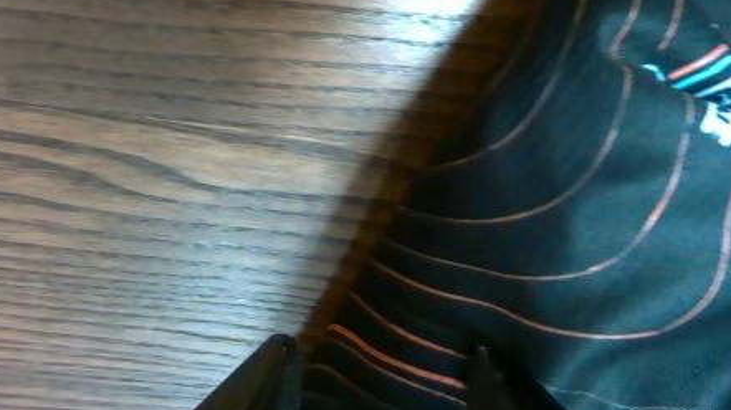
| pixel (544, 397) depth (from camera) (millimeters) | 71 |
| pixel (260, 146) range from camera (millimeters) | 120 |
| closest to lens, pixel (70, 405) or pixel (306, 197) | pixel (306, 197) |
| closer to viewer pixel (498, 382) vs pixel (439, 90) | pixel (498, 382) |
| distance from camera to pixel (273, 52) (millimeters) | 111 |
